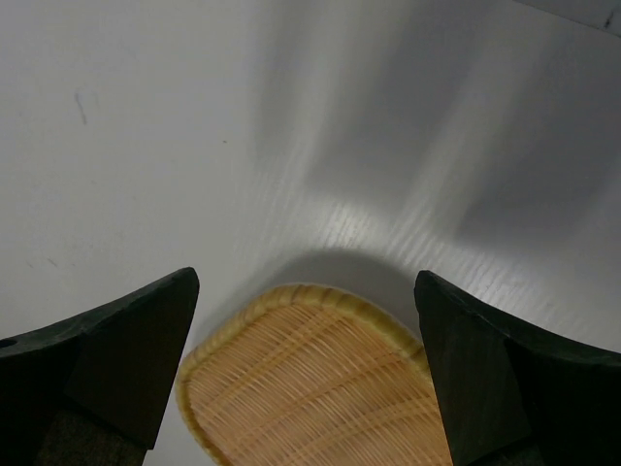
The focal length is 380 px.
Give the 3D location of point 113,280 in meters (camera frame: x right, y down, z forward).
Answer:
(-0.154, 0.037, 0.284)

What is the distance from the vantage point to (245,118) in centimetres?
18.5

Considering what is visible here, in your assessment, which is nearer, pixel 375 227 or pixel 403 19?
pixel 403 19

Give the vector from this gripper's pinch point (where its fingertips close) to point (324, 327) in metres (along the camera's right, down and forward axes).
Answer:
(0.008, 0.030, 0.042)

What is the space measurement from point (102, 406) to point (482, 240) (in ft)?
0.473

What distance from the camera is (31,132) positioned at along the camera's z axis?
0.258 metres

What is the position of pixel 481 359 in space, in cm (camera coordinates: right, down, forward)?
(3.8, 3.0, 8.8)

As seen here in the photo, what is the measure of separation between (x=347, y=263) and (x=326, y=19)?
10.9cm

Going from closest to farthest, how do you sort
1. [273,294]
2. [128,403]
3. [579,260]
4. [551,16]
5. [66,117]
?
[128,403], [551,16], [579,260], [273,294], [66,117]

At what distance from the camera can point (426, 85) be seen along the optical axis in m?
0.147

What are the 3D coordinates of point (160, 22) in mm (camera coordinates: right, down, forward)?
(-77, -102, 185)

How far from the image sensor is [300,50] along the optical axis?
0.532 feet

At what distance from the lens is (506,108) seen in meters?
0.139

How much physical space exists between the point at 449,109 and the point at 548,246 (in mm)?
67

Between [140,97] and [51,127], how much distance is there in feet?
0.285

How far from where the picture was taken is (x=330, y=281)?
0.200 meters

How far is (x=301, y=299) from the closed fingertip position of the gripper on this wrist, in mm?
38

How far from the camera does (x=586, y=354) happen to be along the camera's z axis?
68mm

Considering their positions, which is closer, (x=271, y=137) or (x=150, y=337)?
(x=150, y=337)

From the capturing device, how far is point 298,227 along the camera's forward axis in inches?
7.72

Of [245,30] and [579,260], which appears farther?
[245,30]

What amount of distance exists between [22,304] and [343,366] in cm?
33.6

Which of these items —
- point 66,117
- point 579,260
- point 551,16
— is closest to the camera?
point 551,16

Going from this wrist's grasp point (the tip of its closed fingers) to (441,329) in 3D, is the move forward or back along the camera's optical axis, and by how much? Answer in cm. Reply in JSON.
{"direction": "back", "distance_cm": 3.2}

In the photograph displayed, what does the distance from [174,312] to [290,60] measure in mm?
114

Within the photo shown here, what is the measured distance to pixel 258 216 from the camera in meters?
0.204

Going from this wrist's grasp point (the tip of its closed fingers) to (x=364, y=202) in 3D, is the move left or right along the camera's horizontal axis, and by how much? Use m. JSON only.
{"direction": "right", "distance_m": 0.026}
